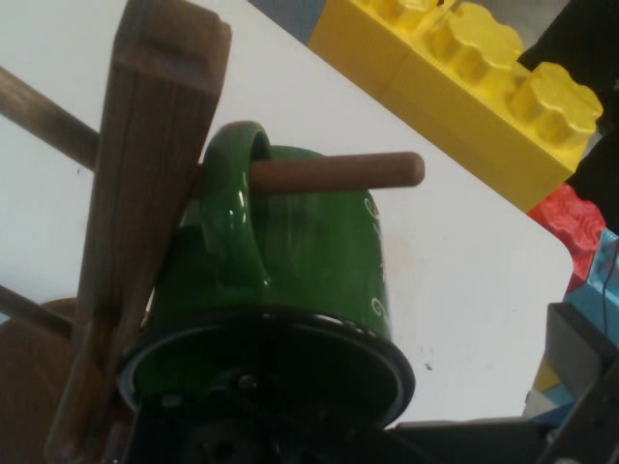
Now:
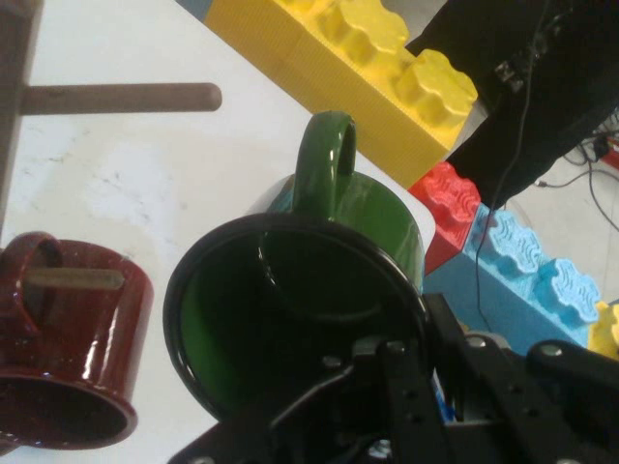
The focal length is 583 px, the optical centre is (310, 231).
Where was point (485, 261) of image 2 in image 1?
[613, 293]
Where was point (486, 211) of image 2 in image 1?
[613, 237]
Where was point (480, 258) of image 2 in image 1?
[607, 290]
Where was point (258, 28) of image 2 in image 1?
[362, 50]
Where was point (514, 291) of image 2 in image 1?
out of view
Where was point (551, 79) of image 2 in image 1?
out of view
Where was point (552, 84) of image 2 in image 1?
out of view
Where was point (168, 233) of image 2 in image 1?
hidden
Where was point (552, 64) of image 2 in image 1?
out of view
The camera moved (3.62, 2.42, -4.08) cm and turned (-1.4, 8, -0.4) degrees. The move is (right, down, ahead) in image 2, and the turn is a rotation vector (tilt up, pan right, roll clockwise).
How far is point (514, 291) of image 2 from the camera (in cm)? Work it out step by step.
In image 1: out of view, so can't triangulate
Estimated depth ≈ 103.8 cm
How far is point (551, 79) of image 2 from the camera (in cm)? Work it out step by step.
In image 1: out of view, so can't triangulate
Estimated depth ≈ 100.7 cm
